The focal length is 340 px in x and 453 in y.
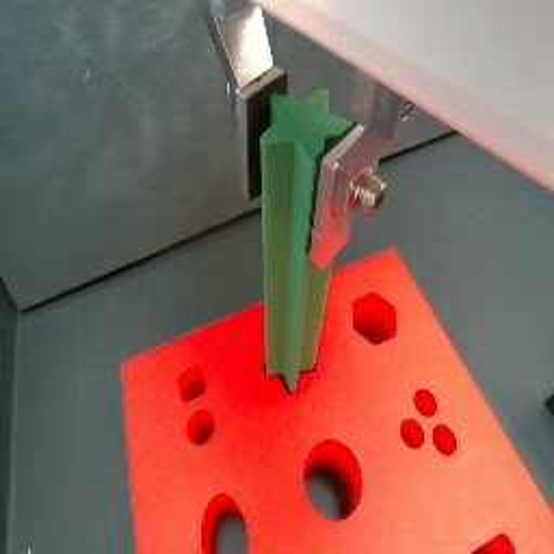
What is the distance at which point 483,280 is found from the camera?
33.6 cm

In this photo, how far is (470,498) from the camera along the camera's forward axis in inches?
7.88

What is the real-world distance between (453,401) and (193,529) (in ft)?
0.585

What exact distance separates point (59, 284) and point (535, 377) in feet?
1.452

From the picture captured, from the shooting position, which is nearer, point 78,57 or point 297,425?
point 297,425

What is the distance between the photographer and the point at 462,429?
21.9cm

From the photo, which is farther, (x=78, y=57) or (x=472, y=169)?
(x=472, y=169)

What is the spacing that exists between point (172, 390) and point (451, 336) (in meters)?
0.245

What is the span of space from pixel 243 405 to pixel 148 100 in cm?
24.5

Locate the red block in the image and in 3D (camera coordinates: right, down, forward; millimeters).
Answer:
(399, 466), at (80, 88, 210)

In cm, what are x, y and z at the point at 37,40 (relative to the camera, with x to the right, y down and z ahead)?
(-21.0, -16.2, 30.4)

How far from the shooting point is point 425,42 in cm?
6.7

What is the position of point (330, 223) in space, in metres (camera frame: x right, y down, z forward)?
(0.022, -0.015, 0.125)

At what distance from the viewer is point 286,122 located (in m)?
0.129

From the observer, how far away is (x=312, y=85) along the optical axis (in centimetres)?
37.8

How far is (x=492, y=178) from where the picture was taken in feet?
1.328

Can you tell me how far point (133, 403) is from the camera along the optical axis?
23.4cm
